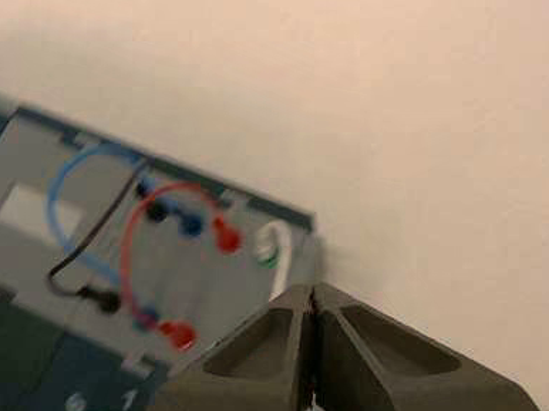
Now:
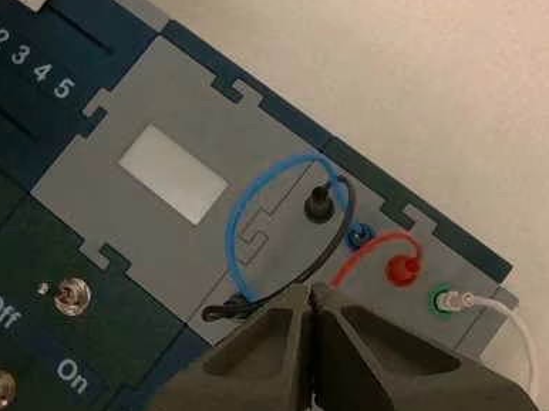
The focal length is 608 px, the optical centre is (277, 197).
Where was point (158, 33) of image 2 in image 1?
[12, 115]
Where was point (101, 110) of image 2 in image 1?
out of view
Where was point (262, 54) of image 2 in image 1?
[118, 126]
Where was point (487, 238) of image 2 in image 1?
[326, 221]
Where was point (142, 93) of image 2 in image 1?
[6, 161]
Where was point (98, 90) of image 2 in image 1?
out of view
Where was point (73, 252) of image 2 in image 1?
out of view
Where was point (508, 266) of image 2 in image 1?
[311, 217]
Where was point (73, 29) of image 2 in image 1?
out of view
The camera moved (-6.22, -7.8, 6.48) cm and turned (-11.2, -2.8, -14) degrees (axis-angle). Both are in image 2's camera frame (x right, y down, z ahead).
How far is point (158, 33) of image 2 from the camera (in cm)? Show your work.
Same point in image 1: (12, 115)
Lens distortion: small
Without the rotation = (12, 115) rotated by (11.2, 2.8, 14) degrees = (76, -69)
Parallax in y = -69 - 33 = -102 px
Pixels from centre = -69 - 197 = -266 px
Depth = (focal length × move down - pixels from centre × move ahead) / parallax = (608 × (-7.8) - (-266) × 6.48) / (-102) = (-4742.4 - (-1723.68)) / (-102) = -3018.72 / (-102) = 29.6 cm
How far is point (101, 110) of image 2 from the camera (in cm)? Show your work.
Same point in image 1: out of view, so can't triangulate
Estimated depth ≈ 29.1 cm
